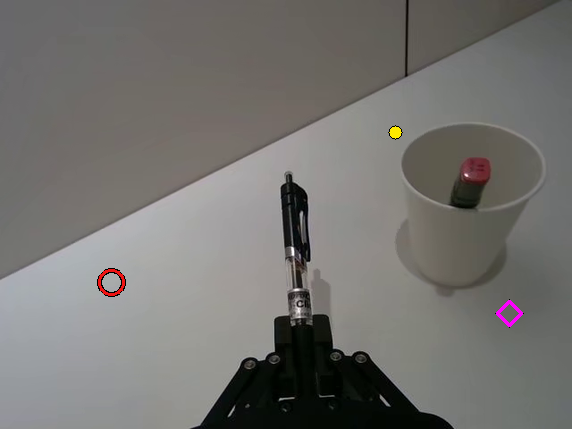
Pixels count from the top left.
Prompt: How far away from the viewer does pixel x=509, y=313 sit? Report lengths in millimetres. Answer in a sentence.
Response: The depth is 273 mm.

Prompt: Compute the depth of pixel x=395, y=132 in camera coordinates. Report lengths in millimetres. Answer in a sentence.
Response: Its depth is about 442 mm.

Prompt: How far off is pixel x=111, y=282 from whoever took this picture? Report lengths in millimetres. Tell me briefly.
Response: Close to 370 mm.

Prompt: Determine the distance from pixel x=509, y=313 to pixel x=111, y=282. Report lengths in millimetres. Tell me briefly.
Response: Roughly 373 mm in a straight line.

